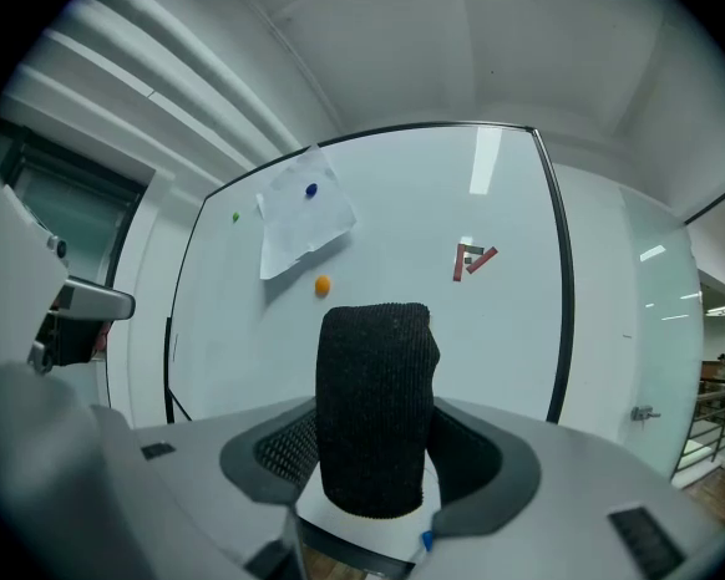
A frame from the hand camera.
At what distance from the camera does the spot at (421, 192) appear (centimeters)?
29.3 centimeters
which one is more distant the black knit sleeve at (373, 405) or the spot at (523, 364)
The spot at (523, 364)
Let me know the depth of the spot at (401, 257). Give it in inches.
11.0 inches
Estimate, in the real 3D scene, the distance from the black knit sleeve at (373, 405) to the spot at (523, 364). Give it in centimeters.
22.6 centimeters
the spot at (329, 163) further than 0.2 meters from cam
Yes
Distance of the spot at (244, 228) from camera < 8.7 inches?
No
